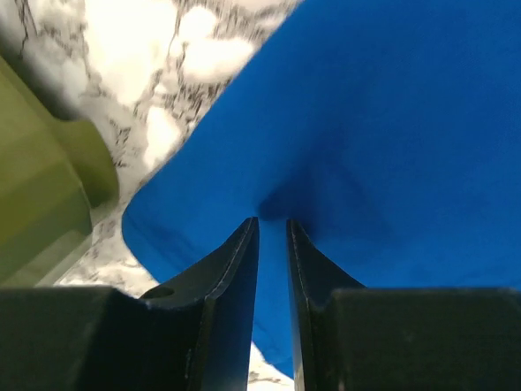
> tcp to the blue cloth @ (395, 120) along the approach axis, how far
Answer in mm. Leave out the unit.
6
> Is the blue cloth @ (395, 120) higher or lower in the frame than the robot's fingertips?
higher
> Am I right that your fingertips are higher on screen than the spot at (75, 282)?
yes
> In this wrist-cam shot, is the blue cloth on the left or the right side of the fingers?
right
